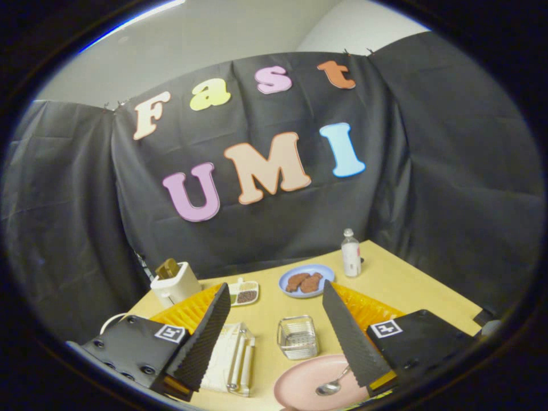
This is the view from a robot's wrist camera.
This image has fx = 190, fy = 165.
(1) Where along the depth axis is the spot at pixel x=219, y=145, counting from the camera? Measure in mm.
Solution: 855 millimetres
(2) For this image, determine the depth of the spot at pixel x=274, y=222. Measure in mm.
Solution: 879 millimetres
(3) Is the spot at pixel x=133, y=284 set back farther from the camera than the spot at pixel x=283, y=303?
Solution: Yes
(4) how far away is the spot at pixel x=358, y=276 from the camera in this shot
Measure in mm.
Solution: 536 millimetres
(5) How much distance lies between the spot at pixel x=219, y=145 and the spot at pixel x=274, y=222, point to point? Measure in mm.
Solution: 510 millimetres
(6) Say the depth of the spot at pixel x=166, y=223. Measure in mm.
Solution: 888 millimetres
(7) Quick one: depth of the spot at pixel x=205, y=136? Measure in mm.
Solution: 849 millimetres
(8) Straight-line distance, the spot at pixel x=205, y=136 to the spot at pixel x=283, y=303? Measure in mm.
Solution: 911 millimetres
